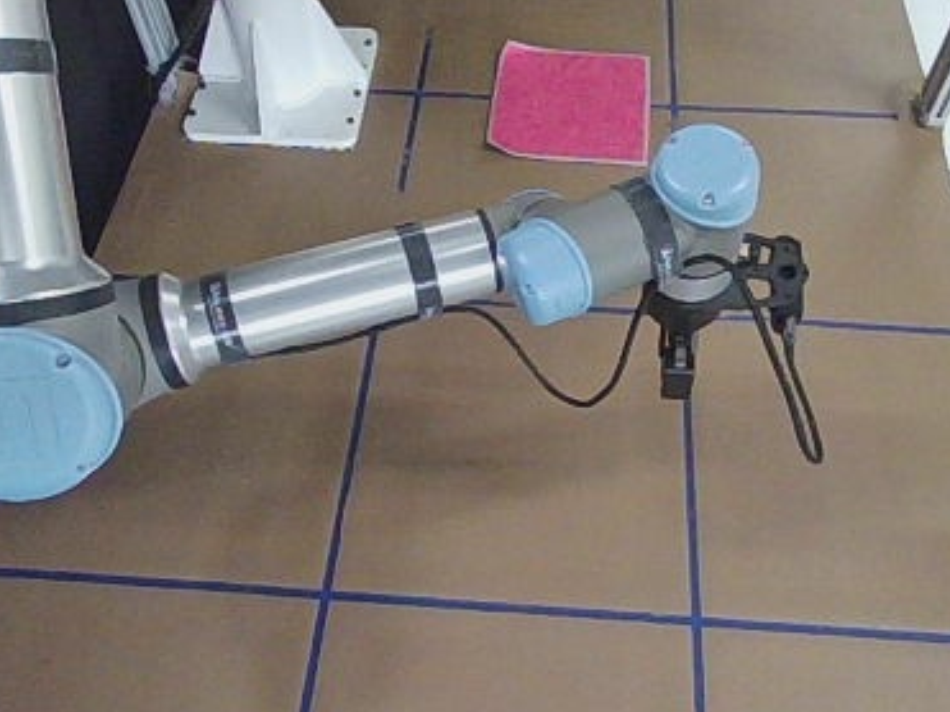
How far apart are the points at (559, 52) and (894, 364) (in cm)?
71.6
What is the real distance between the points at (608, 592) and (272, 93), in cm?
86.0
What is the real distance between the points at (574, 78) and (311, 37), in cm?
41.4
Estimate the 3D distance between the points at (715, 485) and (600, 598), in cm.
19.4
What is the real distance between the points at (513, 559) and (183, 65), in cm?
92.0
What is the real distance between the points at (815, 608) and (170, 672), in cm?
68.1
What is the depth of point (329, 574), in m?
1.03
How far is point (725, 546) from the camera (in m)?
1.05
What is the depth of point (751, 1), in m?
1.62
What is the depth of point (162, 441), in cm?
113.0
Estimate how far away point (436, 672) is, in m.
0.97
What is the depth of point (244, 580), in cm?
102.8
